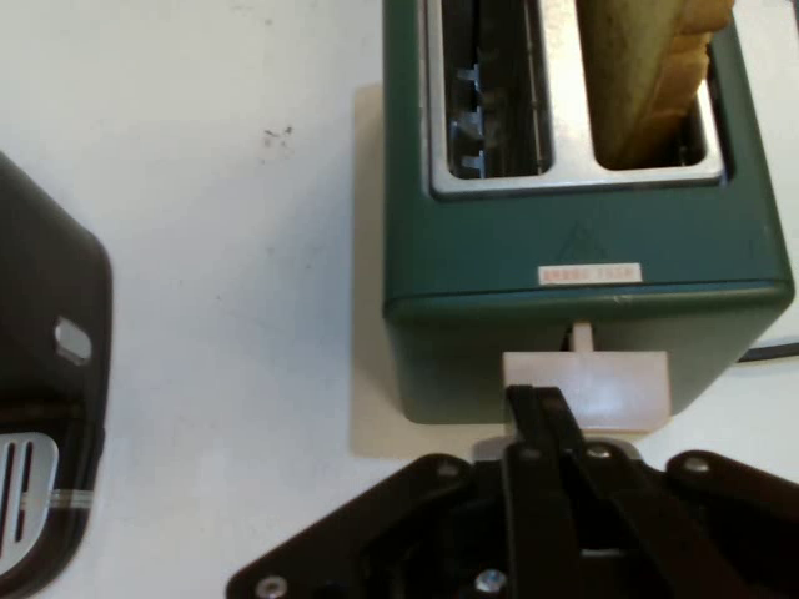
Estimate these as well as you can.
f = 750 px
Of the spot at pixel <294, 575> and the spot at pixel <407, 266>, the spot at pixel <407, 266> is lower.
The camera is 37.5 cm above the table.
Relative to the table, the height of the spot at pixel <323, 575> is 26.3 cm.
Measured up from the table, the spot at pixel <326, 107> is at 0.0 cm.
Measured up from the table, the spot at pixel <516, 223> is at 16.0 cm.
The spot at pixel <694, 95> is 16.1 cm above the table.
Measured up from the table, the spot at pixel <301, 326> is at 0.0 cm.
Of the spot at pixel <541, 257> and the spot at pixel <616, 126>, the spot at pixel <541, 257> is higher.
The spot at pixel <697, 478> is 23.4 cm above the table.
